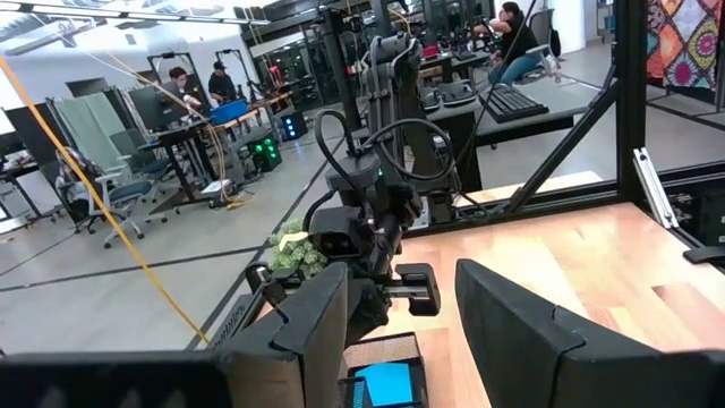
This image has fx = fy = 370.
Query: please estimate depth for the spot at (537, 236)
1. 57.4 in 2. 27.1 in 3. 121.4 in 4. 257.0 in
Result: 2.
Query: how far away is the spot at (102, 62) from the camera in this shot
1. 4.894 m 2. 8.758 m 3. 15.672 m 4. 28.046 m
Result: 1.
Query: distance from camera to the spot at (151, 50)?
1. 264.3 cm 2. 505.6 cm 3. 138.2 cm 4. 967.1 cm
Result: 2.
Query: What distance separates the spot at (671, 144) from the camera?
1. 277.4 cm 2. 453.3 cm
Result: 1.
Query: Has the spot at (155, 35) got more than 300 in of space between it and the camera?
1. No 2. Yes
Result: 1.
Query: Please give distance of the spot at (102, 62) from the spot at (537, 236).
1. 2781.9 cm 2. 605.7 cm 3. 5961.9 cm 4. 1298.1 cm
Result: 2.
